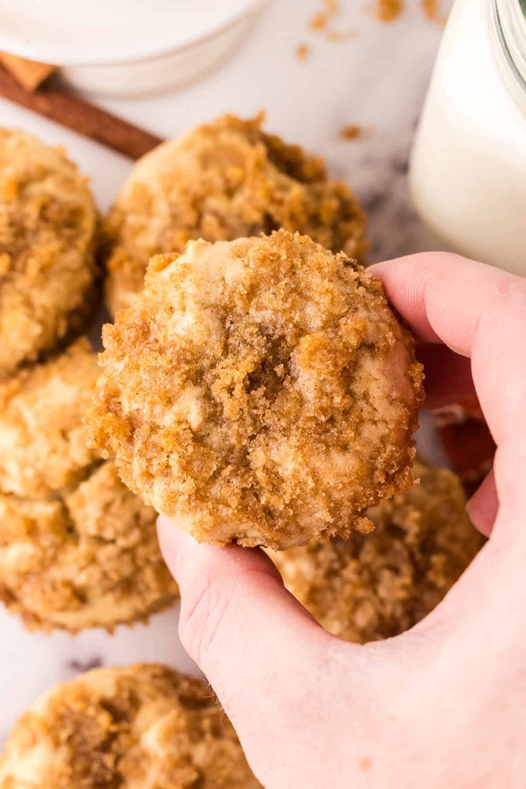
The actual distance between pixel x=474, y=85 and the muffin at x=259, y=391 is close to eleven centimetres.
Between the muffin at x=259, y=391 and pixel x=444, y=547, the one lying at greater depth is pixel x=444, y=547.
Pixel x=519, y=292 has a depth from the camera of twenty-six centimetres.
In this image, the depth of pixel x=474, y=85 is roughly thirty-two centimetres.
